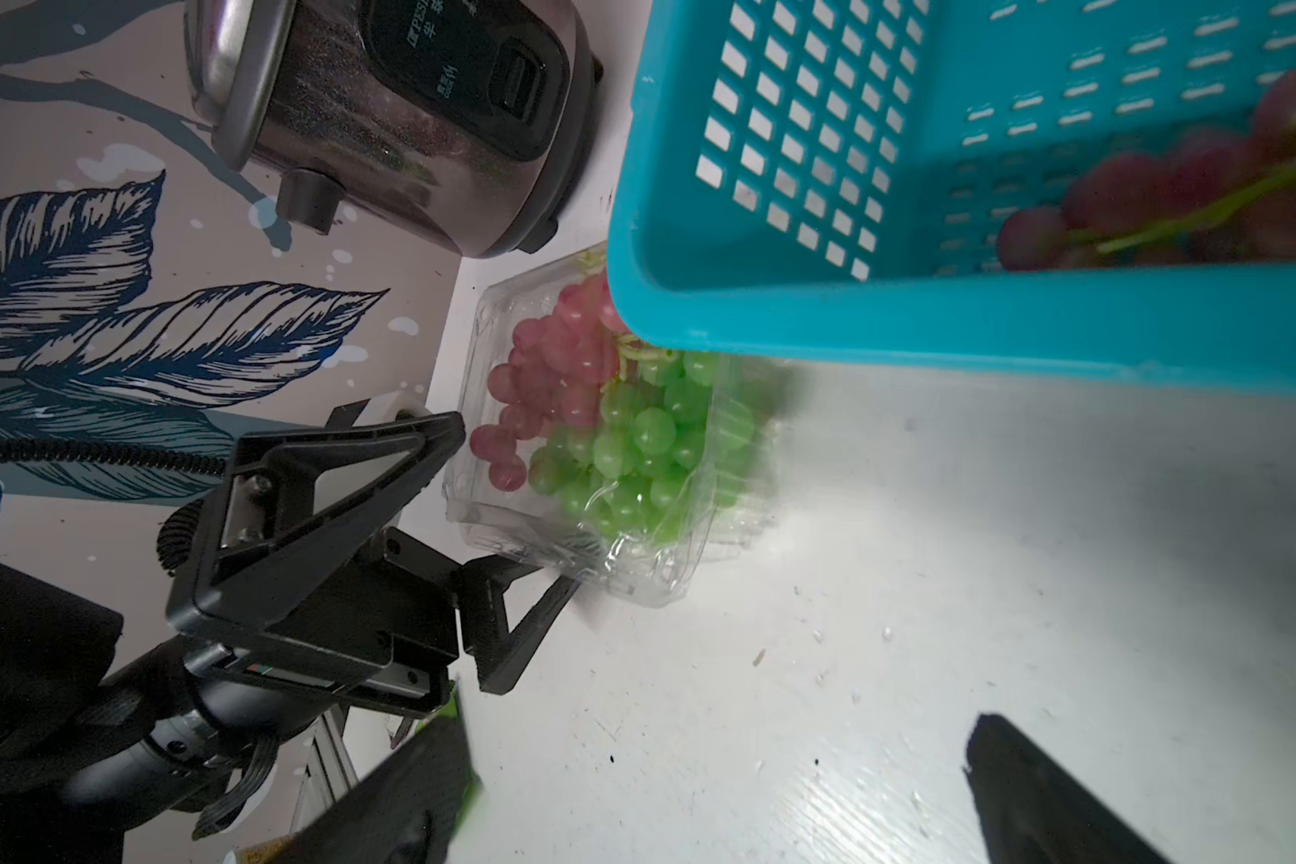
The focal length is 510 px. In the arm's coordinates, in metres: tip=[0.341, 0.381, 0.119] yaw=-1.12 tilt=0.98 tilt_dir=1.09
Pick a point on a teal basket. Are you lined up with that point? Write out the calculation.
Teal basket: at (845, 134)
Spot straight below the gripper: (924, 683)
Gap right in the picture ~ 0.006 m, ignoring height (the point only appears left of the landing spot because of the viewpoint)
Gap up in the picture ~ 0.167 m
Picture right, in the arm's axes = (cos(yaw), sin(yaw)) = (cos(-1.12), sin(-1.12)) = (0.436, -0.900)
Picture up, in the arm's axes = (-sin(yaw), cos(yaw)) = (0.900, 0.436)
Move = gap right * picture right + gap up * picture up = 0.006 * (0.436, -0.900) + 0.167 * (0.900, 0.436) = (0.153, 0.067) m
Target = tip + move = (0.341, 0.381) + (0.153, 0.067) = (0.494, 0.448) m
Distance to move = sqrt(0.153**2 + 0.067**2) = 0.167 m
Lined up (within 0.02 m)? 0.167 >= 0.02, so no
